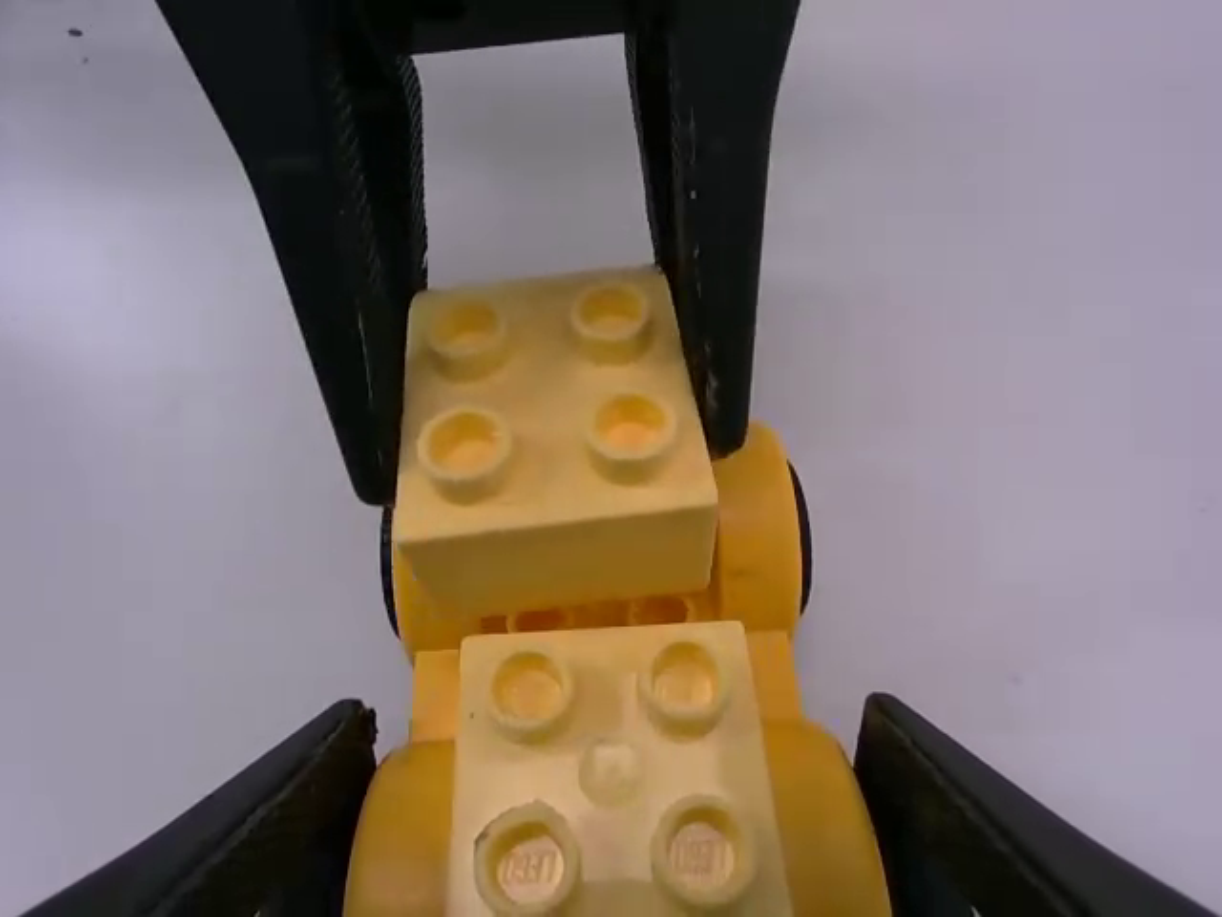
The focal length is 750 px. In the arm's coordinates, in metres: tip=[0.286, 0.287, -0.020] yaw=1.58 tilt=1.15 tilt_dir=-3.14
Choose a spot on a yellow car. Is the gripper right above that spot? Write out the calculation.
Yellow car: pixel (411, 824)
Spot straight below the gripper: (618, 741)
Error right in the image ≈ -0.021 m
Error up in the image ≈ -0.014 m
Image right, in the arm's axes = (cos(yaw), sin(yaw)) = (cos(1.58), sin(1.58)) = (-0.009, 1.000)
Image up, in the arm's axes = (-sin(yaw), cos(yaw)) = (-1.000, -0.009)
Move = error right × image right + error up × image up = -0.021 × (-0.009, 1.000) + (-0.014) × (-1.000, -0.009) = (0.014, -0.021) m
Target = tip + move = (0.286, 0.287) + (0.014, -0.021) = (0.300, 0.266) m
Distance to move = √(0.014² + (-0.021)²) = 0.025 m
Lined up (within 0.02 m)? 0.025 ≥ 0.02, so no
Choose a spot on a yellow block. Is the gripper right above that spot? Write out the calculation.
Yellow block: pixel (556, 409)
Spot straight below the gripper: (618, 741)
Error right in the image ≈ -0.008 m
Error up in the image ≈ 0.028 m
Image right, in the arm's axes = (cos(yaw), sin(yaw)) = (cos(1.58), sin(1.58)) = (-0.009, 1.000)
Image up, in the arm's axes = (-sin(yaw), cos(yaw)) = (-1.000, -0.009)
Move = error right × image right + error up × image up = -0.008 × (-0.009, 1.000) + 0.028 × (-1.000, -0.009) = (-0.028, -0.008) m
Target = tip + move = (0.286, 0.287) + (-0.028, -0.008) = (0.258, 0.279) m
Distance to move = √((-0.028)² + (-0.008)²) = 0.029 m
Lined up (within 0.02 m)? 0.029 ≥ 0.02, so no
